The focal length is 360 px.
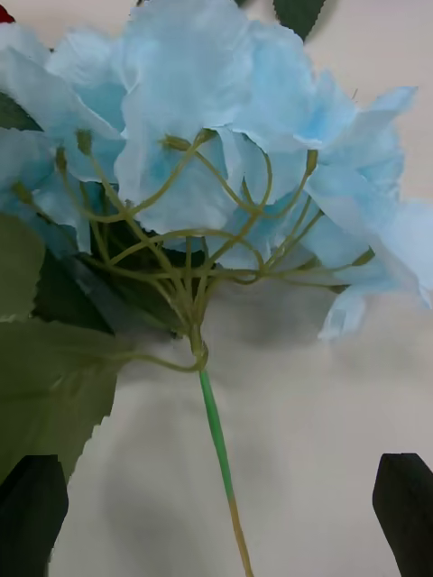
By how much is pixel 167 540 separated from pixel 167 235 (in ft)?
0.434

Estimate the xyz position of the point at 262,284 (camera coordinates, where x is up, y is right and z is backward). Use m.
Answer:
(0.002, 0.024, -0.167)

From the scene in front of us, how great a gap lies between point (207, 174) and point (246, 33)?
0.127 ft

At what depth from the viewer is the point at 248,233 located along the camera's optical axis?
0.130 metres

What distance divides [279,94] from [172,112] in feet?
0.106

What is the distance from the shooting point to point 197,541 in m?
0.151

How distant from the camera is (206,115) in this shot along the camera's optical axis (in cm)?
10.3

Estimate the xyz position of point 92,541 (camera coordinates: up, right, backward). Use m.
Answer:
(-0.112, -0.053, -0.156)

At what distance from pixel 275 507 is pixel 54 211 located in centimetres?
14.7

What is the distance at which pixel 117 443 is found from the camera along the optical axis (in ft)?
0.532

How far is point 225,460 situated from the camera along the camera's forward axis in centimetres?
15.6

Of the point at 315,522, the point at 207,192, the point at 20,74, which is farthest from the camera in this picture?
the point at 315,522

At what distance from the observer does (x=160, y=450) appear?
6.28 inches

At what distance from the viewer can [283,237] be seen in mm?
138

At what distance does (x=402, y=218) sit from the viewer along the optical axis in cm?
13.0

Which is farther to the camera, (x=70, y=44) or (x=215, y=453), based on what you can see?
(x=215, y=453)

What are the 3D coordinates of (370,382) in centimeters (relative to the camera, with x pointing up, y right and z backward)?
(-4.1, 6.9, -15.4)

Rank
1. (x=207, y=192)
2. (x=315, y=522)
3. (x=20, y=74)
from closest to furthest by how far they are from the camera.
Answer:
(x=20, y=74)
(x=207, y=192)
(x=315, y=522)

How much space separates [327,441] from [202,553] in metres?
0.072

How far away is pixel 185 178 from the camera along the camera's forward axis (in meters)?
0.111

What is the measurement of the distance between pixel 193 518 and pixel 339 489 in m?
0.064

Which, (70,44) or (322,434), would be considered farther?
(322,434)

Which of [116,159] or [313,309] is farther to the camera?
[313,309]
